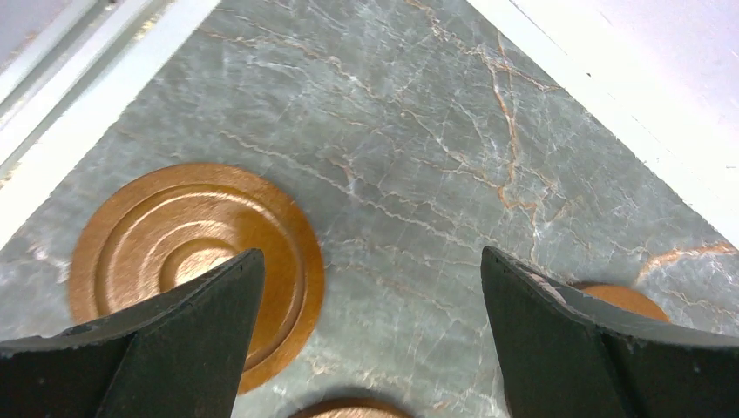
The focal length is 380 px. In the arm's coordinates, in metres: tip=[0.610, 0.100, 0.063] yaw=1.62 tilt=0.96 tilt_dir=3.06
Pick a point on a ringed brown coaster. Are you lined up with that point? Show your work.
Ringed brown coaster: at (622, 296)
Where the gripper would land if lowered straight down: (354, 251)
Gap right in the image ~ 0.151 m
Gap up in the image ~ -0.027 m
Image right, in the arm's axes = (cos(yaw), sin(yaw)) = (cos(1.62), sin(1.62)) = (-0.049, 0.999)
Image up, in the arm's axes = (-sin(yaw), cos(yaw)) = (-0.999, -0.049)
Move = gap right * image right + gap up * image up = 0.151 * (-0.049, 0.999) + (-0.027) * (-0.999, -0.049) = (0.020, 0.152) m
Goal = tip + move = (0.610, 0.100) + (0.020, 0.152) = (0.630, 0.252) m
Distance to move = sqrt(0.020**2 + 0.152**2) = 0.153 m
Lined up (within 0.02 m)? 0.153 >= 0.02, so no
